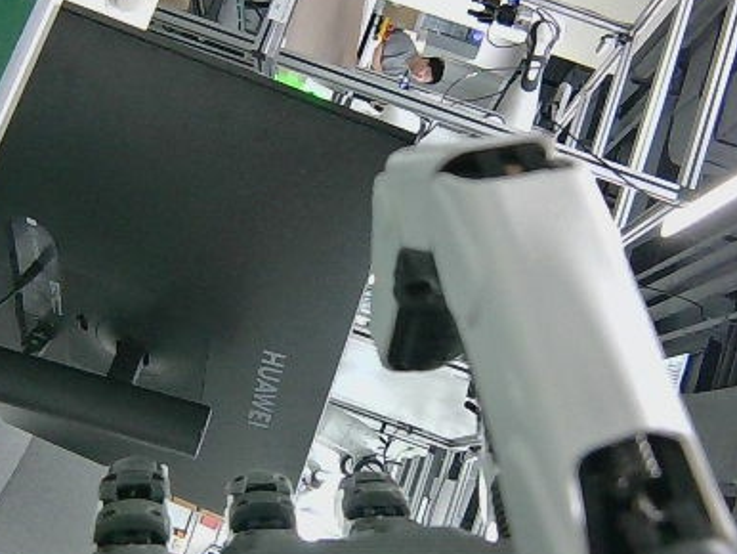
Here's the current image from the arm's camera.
So how far away from us is the spot at <571, 216> in this picture? A rough figure will do. Tell me briefly. Maybe 10 centimetres.
Distance to the spot at <151, 264> exceeds distance to the spot at <461, 308> by how much? A rough figure will do. Tell me briefly. By about 52 centimetres.
In this image, which is closer: the spot at <499, 251> or the spot at <25, 329>? Tell me briefly. Going with the spot at <499, 251>.
Order the spot at <52, 377> and the spot at <508, 314> by distance to the camera: which is closest? Tell me briefly. Closer: the spot at <508, 314>
Calculate the distance from the spot at <151, 264> to the spot at <508, 314>. A rough figure will do. Tell me briefly. Close to 55 centimetres.
